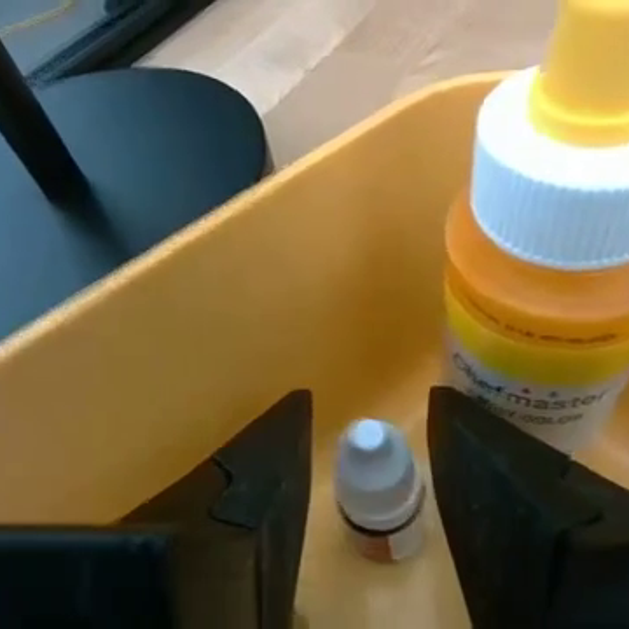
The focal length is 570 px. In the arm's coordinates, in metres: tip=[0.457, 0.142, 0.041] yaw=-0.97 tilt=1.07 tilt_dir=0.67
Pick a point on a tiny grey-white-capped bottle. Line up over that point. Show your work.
Tiny grey-white-capped bottle: at (376, 490)
Where the gripper would land: (374, 419)
Gap right in the image ~ -0.001 m
Gap up in the image ~ -0.012 m
Image right, in the arm's axes = (cos(yaw), sin(yaw)) = (cos(-0.97), sin(-0.97)) = (0.565, -0.825)
Image up, in the arm's axes = (-sin(yaw), cos(yaw)) = (0.825, 0.565)
Move = gap right * image right + gap up * image up = -0.001 * (0.565, -0.825) + (-0.012) * (0.825, 0.565) = (-0.010, -0.006) m
Target = tip + move = (0.457, 0.142) + (-0.010, -0.006) = (0.447, 0.136) m
Length of the move = sqrt((-0.010)**2 + (-0.006)**2) = 0.012 m
Already lined up (within 0.02 m)? 0.012 < 0.02, so yes
